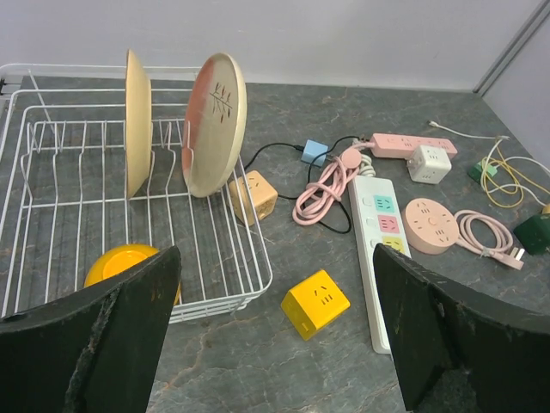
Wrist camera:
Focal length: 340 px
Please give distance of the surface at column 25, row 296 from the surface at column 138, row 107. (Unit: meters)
0.271 meters.
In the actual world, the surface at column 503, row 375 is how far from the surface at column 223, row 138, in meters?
0.422 meters.
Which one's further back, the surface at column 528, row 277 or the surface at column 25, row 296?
The surface at column 528, row 277.
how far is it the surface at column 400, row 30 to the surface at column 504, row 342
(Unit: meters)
0.866 meters.
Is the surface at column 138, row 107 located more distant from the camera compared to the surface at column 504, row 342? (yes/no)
Yes.
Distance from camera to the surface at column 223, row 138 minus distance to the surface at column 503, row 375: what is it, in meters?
0.386 meters.
